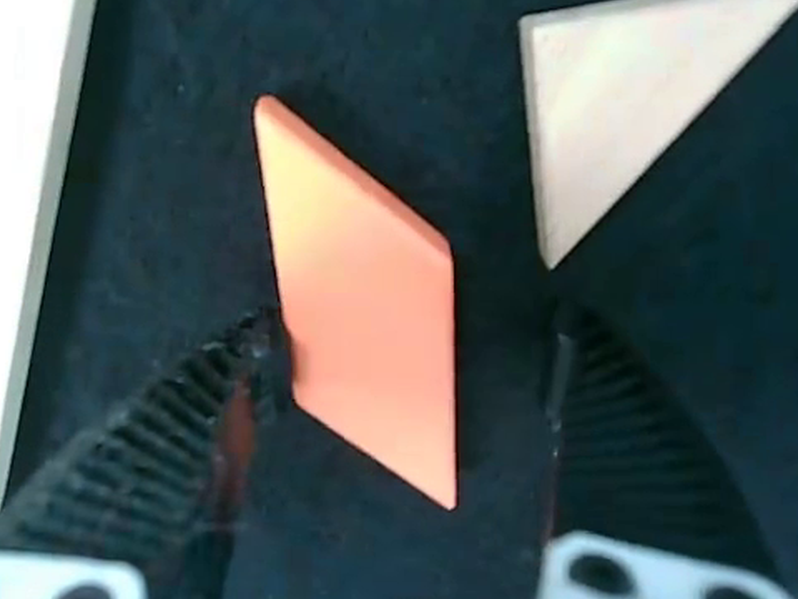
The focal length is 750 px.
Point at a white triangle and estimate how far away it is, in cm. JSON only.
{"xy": [622, 72], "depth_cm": 9.6}
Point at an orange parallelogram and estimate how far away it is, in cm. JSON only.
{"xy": [364, 268], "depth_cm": 10.9}
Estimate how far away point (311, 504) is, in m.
0.136
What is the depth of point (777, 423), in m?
0.127
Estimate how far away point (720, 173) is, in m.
0.110
